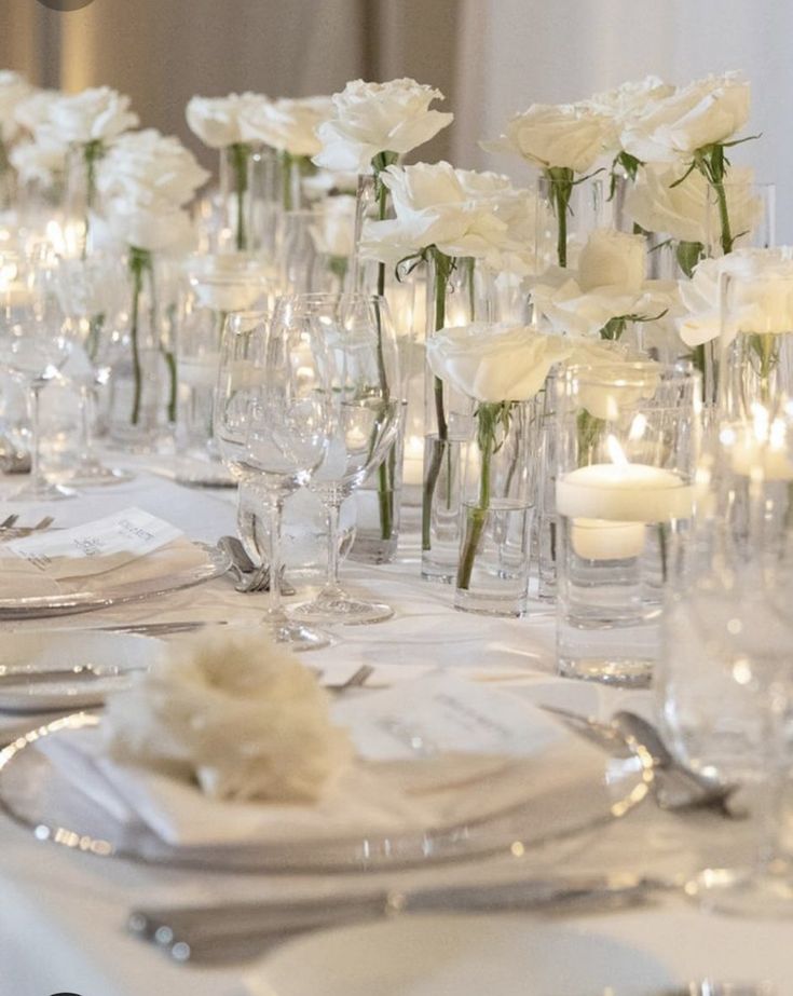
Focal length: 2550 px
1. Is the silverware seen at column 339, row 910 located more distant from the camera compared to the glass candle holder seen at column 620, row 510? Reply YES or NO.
NO
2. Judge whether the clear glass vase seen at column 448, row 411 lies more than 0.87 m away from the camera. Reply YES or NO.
YES
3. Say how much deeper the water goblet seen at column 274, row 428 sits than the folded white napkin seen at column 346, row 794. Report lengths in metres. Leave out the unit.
0.39
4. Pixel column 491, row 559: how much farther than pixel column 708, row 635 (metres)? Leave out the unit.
0.51
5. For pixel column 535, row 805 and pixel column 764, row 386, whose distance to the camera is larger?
pixel column 764, row 386
